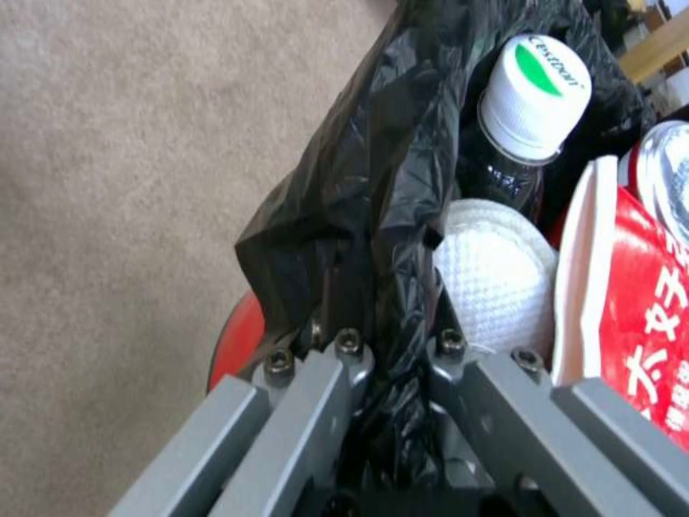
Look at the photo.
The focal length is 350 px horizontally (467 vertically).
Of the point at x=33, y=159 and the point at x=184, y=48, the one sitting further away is the point at x=184, y=48.
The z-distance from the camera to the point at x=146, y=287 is 45.6 cm.
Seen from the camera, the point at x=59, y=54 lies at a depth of 46.6 cm.
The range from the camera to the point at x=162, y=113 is 53.2 cm.
